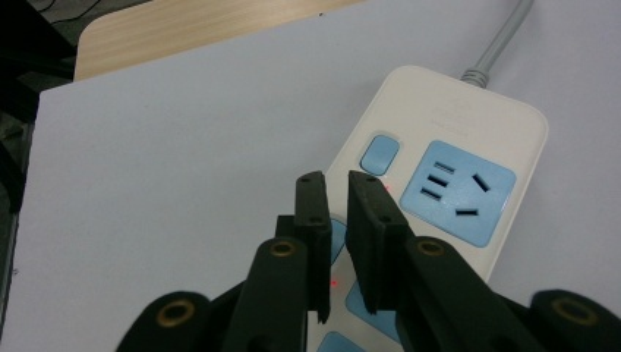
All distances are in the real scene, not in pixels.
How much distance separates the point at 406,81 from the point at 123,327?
0.566ft

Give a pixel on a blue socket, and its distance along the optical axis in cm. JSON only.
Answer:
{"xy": [456, 189], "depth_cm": 12.0}

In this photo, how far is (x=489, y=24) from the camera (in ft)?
0.616

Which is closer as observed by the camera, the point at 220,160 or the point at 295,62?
the point at 220,160

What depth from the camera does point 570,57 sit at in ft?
0.560

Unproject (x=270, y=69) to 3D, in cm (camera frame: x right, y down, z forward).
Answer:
(-2.5, -6.6, 19.8)

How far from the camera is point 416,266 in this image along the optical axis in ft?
0.208

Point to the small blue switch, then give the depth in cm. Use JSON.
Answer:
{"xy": [381, 154], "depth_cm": 13.1}

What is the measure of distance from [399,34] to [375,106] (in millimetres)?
82

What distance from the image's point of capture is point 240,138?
0.590 ft

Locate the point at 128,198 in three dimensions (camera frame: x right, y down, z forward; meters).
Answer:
(-0.100, 0.012, 0.174)

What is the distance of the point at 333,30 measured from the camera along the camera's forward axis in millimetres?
205

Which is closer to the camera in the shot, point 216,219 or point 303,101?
point 216,219

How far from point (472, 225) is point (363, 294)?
0.058 metres

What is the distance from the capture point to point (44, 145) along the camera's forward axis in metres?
0.197

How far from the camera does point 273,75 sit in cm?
19.6

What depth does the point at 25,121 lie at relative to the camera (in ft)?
3.505

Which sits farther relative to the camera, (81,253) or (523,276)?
(81,253)

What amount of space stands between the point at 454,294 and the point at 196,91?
188 mm
